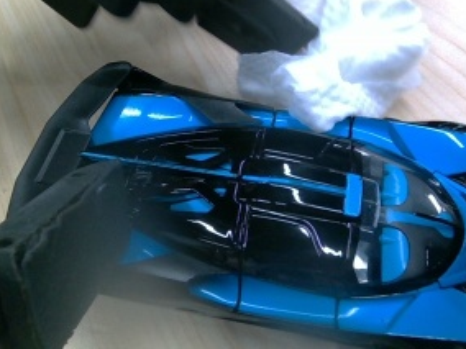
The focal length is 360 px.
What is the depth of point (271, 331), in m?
0.105
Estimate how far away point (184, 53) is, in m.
0.163
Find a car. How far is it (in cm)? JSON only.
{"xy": [302, 226], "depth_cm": 8.7}
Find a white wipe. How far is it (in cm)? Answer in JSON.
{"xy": [333, 82], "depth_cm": 11.4}
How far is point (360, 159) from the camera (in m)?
0.099
